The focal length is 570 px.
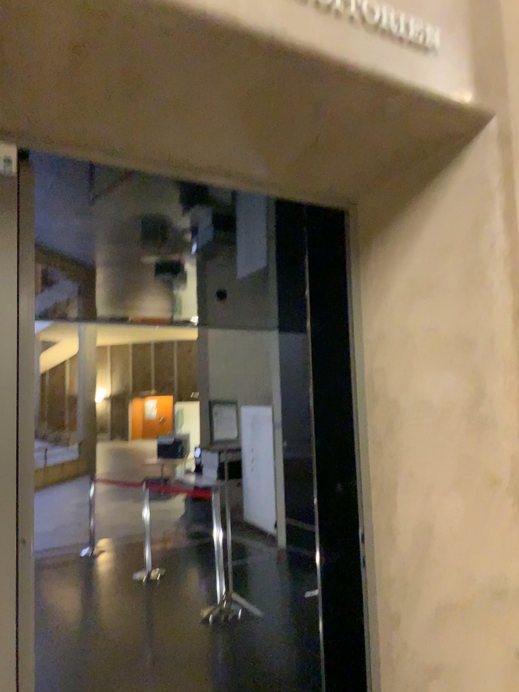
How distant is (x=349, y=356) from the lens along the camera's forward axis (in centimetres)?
251

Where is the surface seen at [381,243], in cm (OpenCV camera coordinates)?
(53, -41, 245)

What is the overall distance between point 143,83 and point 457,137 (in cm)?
121

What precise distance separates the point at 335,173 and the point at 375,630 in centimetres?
193

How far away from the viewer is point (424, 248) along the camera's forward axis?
2.31 meters

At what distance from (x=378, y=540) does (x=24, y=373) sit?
61.4 inches

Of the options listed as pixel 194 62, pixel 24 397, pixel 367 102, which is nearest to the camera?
pixel 194 62

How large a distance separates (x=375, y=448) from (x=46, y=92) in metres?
1.80

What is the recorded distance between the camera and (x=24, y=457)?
1813 millimetres

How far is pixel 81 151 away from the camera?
1945 mm

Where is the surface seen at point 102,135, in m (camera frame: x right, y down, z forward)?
(-0.52, -0.68, 1.92)

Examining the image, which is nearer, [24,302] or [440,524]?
[24,302]

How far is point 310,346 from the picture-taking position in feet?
9.18

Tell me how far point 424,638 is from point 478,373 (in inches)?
41.9

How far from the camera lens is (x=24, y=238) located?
6.14 ft

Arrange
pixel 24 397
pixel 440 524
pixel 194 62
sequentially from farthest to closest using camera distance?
pixel 440 524 → pixel 24 397 → pixel 194 62

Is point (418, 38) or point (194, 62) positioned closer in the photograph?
point (194, 62)

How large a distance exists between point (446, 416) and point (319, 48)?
1382mm

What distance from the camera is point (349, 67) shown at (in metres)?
1.79

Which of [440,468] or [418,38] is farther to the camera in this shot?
[440,468]

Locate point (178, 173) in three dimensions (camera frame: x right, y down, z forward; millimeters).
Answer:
(-300, -621, 2154)

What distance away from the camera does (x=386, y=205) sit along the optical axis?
2.44 meters

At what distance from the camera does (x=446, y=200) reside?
88.7 inches
